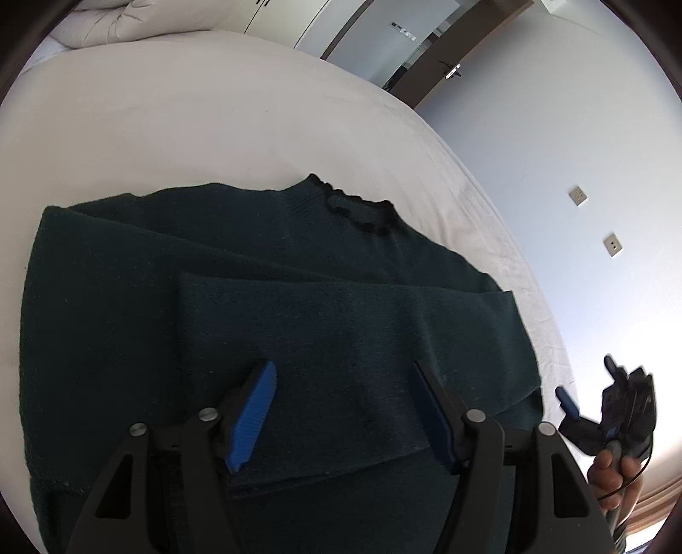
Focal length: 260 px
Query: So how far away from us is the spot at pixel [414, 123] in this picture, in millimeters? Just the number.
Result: 719
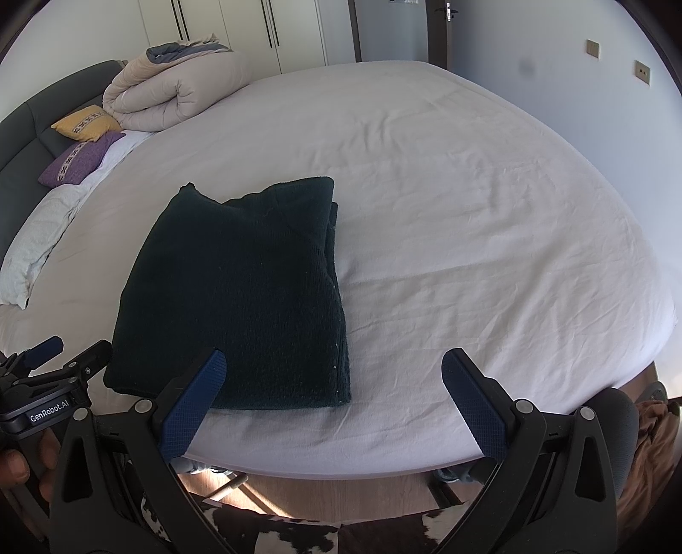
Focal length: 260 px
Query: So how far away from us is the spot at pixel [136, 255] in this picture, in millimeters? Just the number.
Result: 342
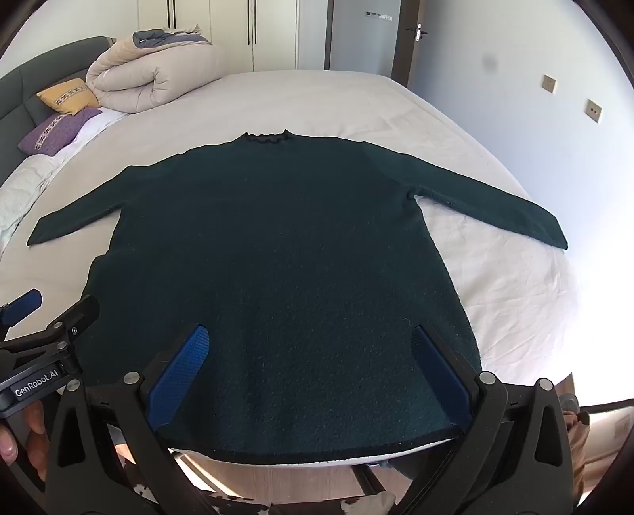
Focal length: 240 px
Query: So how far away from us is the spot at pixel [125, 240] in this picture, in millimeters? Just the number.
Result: 369
